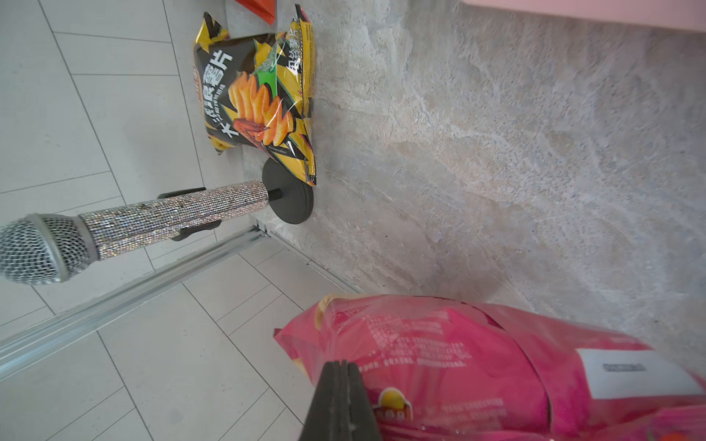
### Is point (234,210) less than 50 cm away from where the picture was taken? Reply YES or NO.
YES.

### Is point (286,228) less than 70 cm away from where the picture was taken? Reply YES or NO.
YES.

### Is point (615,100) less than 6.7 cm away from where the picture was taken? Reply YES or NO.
NO.

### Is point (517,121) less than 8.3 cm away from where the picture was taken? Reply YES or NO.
NO.

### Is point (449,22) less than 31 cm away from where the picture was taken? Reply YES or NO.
YES.

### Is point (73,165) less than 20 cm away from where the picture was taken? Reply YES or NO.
NO.

